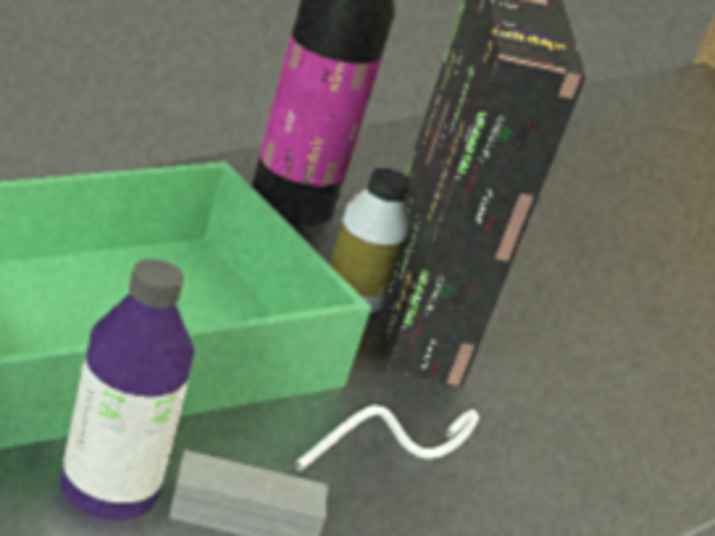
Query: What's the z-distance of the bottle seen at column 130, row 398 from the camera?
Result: From where the picture was taken, the bottle seen at column 130, row 398 is about 82.3 centimeters away.
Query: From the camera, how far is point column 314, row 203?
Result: The distance from the camera to point column 314, row 203 comes out to 123.7 centimeters.
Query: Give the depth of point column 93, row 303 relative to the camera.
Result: The range from the camera to point column 93, row 303 is 105.7 centimeters.
